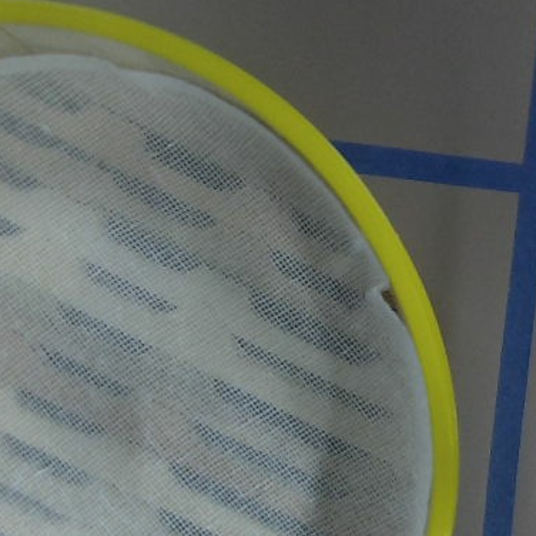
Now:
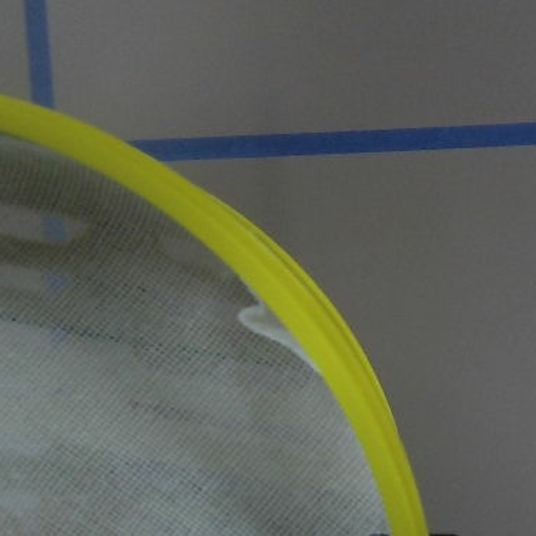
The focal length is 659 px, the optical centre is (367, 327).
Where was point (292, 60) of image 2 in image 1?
[182, 20]
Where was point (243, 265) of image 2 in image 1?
moved
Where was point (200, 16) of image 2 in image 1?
out of view
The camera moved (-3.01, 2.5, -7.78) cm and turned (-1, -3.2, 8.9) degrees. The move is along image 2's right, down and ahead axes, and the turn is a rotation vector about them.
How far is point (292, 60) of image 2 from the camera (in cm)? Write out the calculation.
In image 1: (182, 20)
Lens distortion: small
Corrected for the turn = (182, 20) rotated by (1, 3.2, -8.9) degrees = (174, 40)
Shift in x = 174 − 292 = -118 px
Pixels from centre = 174 − 367 = -193 px
Depth = (focal length × move right − pixels from centre × move ahead) ÷ shift = (659 × (-3.01) − (-193) × (-7.78)) ÷ (-118) = (-1983.59 − 1501.54) ÷ (-118) = -3485.13 ÷ (-118) = 29.5 cm
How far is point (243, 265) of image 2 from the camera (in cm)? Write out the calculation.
In image 1: it moved, so can't triangulate
Estimated depth ≈ 10.9 cm
